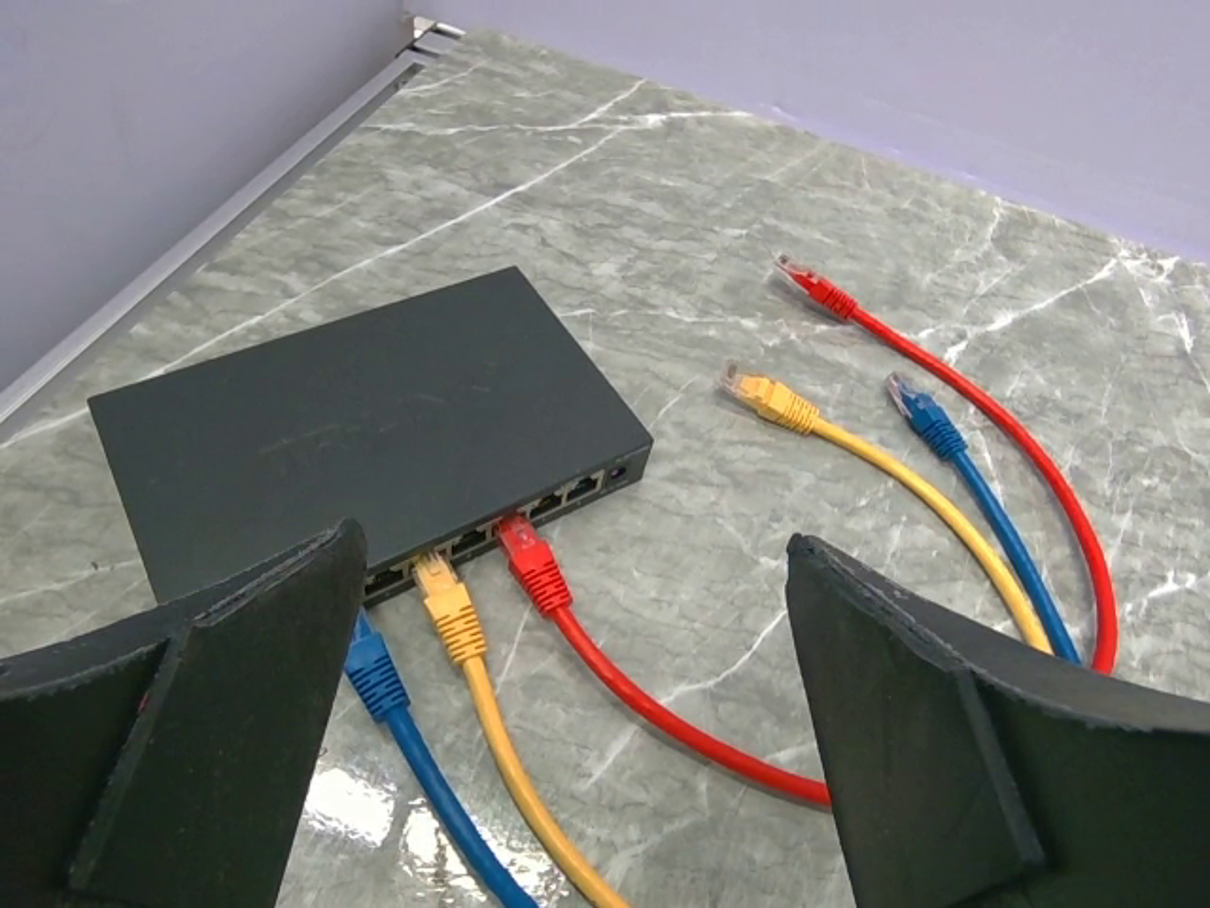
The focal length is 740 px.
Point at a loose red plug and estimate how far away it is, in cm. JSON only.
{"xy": [810, 288], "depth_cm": 34.2}
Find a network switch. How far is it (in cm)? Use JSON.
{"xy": [360, 447], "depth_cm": 24.1}
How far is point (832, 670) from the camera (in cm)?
12.0
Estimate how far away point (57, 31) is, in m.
0.274
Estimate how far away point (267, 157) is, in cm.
39.2
